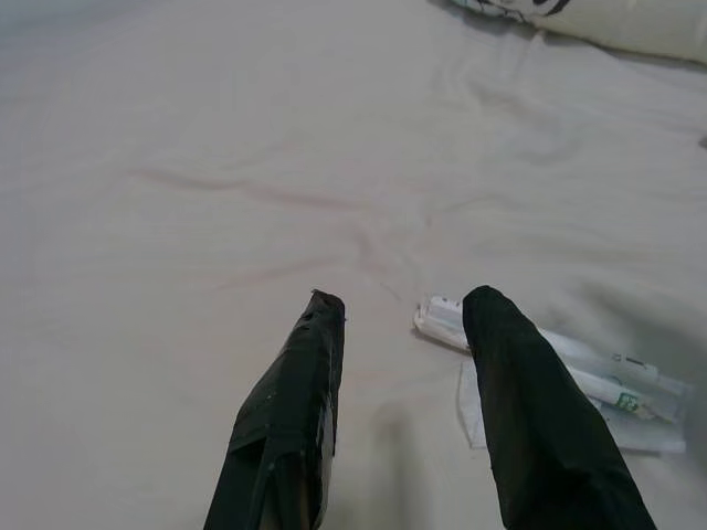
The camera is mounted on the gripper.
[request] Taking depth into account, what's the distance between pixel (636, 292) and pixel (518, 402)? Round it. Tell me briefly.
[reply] Pixel (636, 292) and pixel (518, 402) sit about 26 cm from each other.
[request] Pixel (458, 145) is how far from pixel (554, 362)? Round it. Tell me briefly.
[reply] The vector from pixel (554, 362) to pixel (458, 145) has a length of 34 cm.
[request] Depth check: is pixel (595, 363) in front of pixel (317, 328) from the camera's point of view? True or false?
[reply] false
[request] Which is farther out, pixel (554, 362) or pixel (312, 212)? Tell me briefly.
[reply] For pixel (554, 362) versus pixel (312, 212), the deeper object is pixel (312, 212).
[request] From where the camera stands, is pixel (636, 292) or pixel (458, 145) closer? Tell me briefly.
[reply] Between pixel (458, 145) and pixel (636, 292), the nearer to the camera turns out to be pixel (636, 292).
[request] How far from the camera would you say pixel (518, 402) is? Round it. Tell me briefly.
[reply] The range from the camera to pixel (518, 402) is 7 cm.
